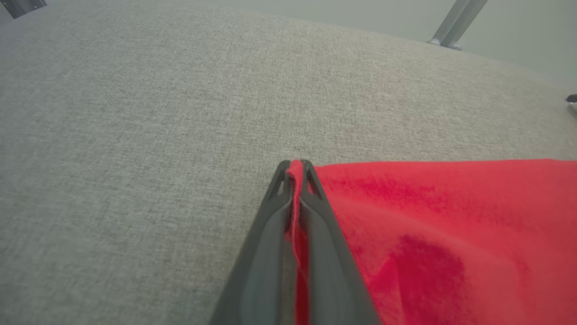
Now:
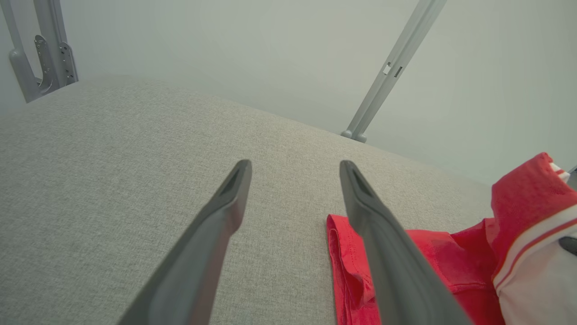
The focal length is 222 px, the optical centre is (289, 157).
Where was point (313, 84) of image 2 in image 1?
out of view
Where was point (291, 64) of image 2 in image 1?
out of view
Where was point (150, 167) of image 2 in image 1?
[81, 222]
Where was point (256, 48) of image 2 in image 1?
out of view
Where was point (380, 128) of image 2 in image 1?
[487, 31]
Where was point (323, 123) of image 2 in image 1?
[396, 33]
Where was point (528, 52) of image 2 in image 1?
out of view
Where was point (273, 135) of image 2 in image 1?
[355, 69]
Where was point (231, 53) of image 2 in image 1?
out of view
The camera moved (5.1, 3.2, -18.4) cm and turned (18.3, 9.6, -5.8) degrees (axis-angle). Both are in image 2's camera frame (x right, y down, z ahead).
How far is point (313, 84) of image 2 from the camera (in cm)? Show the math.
Same point in image 1: out of view, so can't triangulate
Estimated depth ~ 69.1 cm
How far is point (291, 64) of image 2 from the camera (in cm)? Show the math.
Same point in image 1: out of view, so can't triangulate
Estimated depth ~ 65.0 cm
